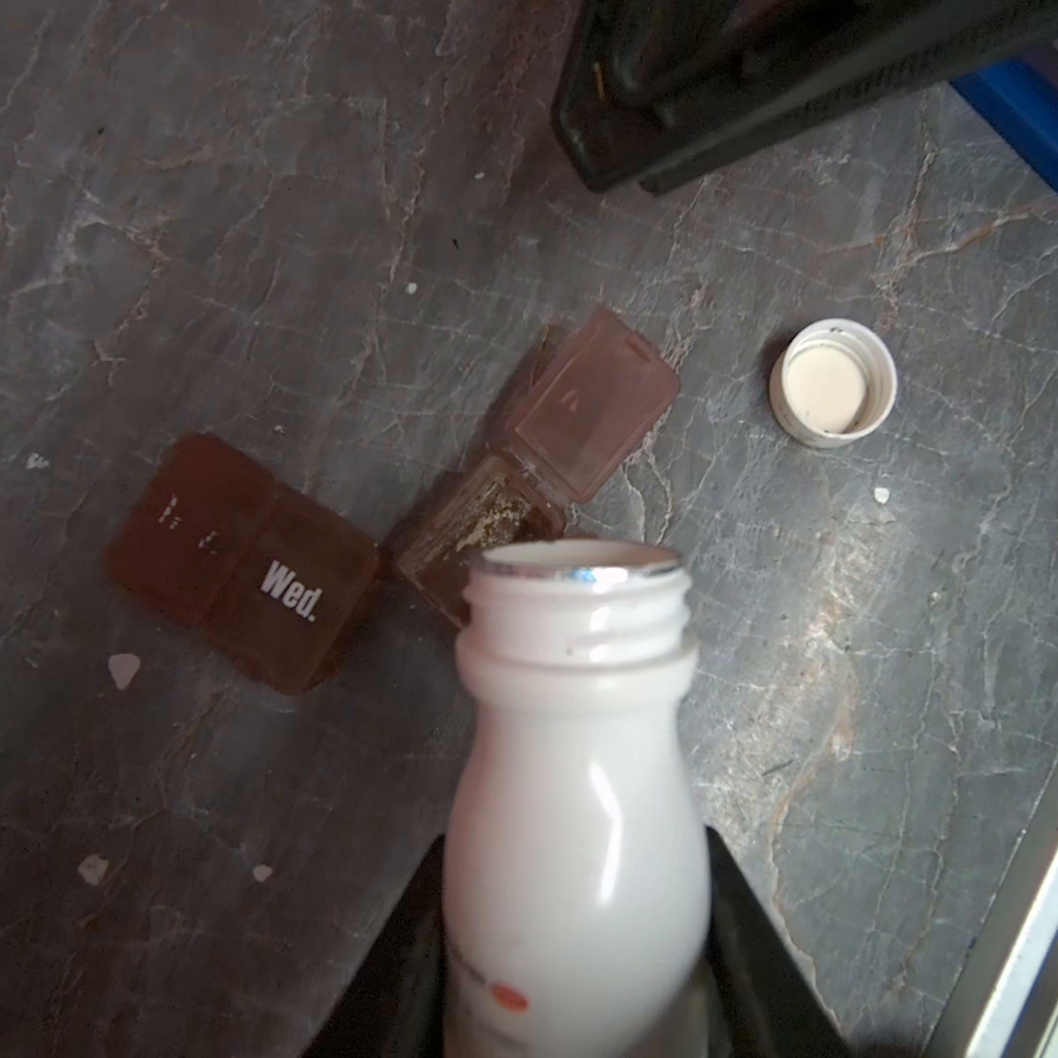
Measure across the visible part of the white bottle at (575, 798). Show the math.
Physical span ≈ 2.8 cm
Edge pixels: (456, 798), (693, 798)
Apparent span = 693 − 456 = 237 px
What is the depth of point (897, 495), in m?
0.17
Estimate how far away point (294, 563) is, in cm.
14.3
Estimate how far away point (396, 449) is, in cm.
17.0
